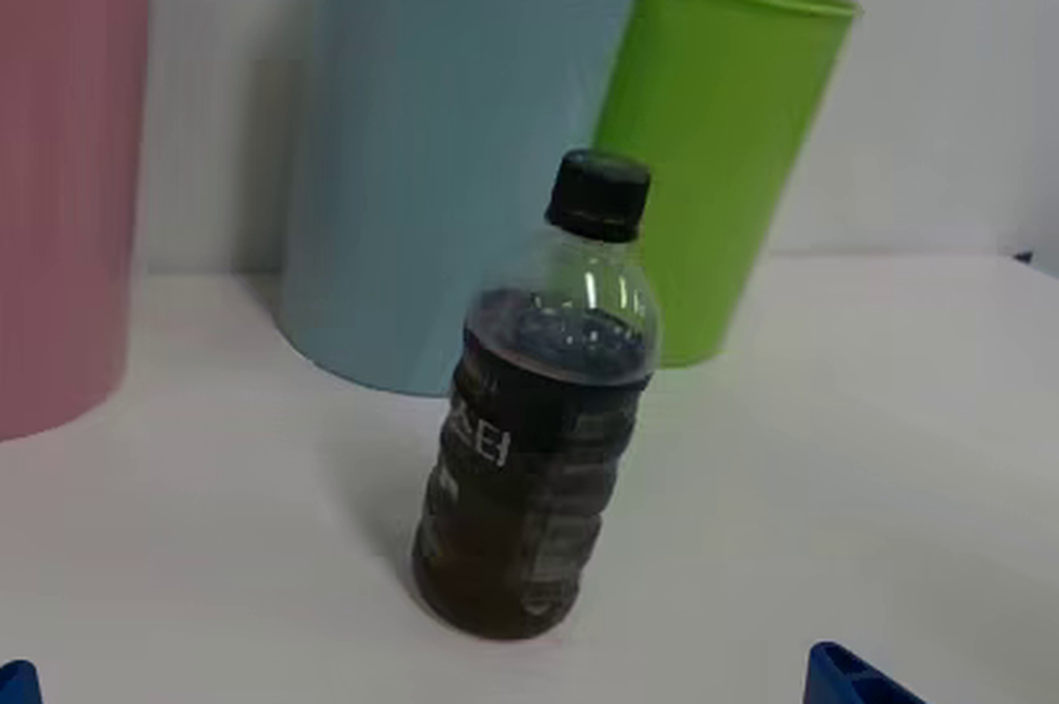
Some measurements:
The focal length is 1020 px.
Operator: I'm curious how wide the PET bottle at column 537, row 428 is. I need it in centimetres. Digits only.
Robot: 6.5
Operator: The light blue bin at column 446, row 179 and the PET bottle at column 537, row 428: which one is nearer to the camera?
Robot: PET bottle
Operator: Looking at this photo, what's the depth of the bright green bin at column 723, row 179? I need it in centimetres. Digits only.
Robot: 56.4
